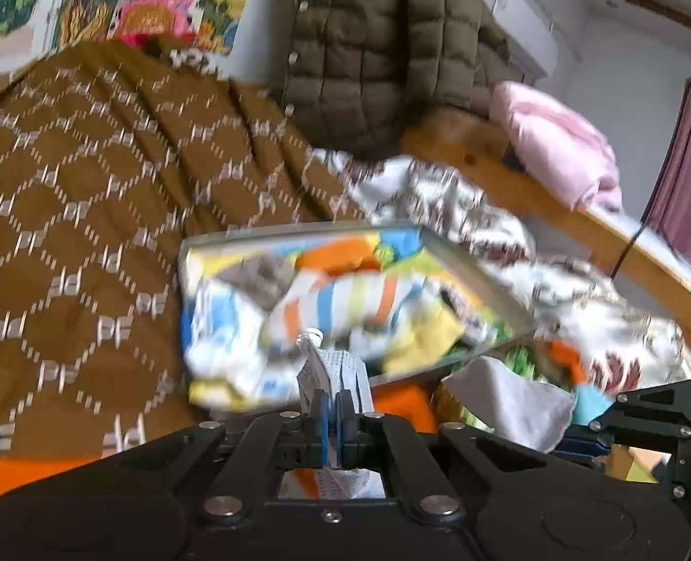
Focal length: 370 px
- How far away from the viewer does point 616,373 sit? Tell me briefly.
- Measured from the camera, point 616,373 is 0.369m away.
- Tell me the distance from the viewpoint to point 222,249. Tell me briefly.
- The depth of point 222,249 is 0.440m.
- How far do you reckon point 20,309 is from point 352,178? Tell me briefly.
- The estimated distance from point 352,178 to point 20,309 is 0.630m.
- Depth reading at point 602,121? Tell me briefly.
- Seen from the camera, point 602,121 lies at a depth of 2.160m.
